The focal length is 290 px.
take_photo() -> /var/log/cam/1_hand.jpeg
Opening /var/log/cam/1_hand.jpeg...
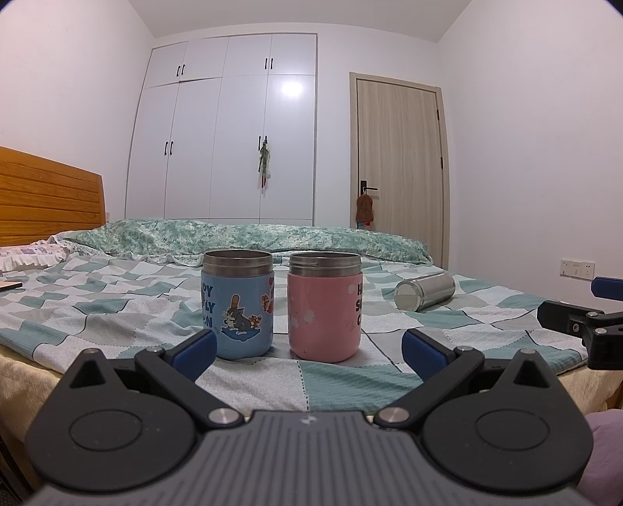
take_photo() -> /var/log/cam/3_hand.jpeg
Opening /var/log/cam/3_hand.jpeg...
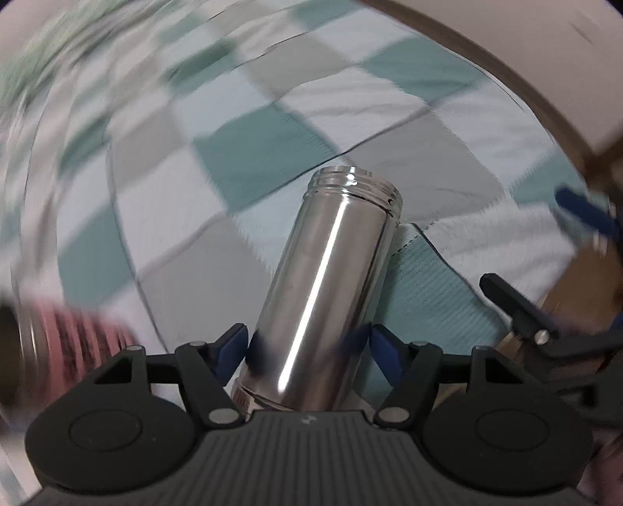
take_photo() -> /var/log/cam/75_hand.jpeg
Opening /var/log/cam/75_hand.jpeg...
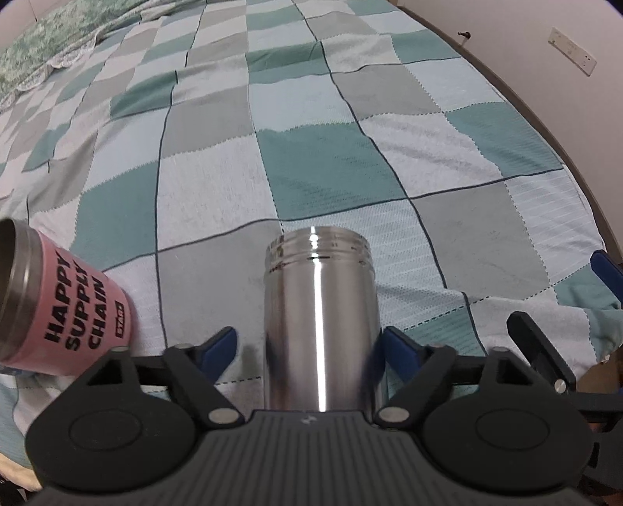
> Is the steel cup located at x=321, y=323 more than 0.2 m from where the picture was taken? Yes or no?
no
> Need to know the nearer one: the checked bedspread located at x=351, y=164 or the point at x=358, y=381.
point at x=358, y=381
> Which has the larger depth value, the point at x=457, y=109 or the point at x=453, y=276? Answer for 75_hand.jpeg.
point at x=457, y=109
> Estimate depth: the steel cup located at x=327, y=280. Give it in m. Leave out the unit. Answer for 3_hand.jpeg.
0.13
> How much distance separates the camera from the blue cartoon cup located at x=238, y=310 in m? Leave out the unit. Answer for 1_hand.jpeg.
0.27
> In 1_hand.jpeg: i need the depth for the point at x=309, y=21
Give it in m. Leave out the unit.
2.11
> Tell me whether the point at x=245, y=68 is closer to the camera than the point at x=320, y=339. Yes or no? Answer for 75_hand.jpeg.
no
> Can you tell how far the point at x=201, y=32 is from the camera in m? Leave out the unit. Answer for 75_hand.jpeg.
0.37
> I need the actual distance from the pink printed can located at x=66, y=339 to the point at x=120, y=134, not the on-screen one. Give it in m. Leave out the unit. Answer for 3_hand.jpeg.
0.26
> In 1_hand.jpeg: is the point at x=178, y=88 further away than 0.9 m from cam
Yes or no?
yes
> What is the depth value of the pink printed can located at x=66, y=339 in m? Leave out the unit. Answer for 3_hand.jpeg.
0.12
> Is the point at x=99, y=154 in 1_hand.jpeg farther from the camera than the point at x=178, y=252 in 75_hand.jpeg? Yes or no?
yes
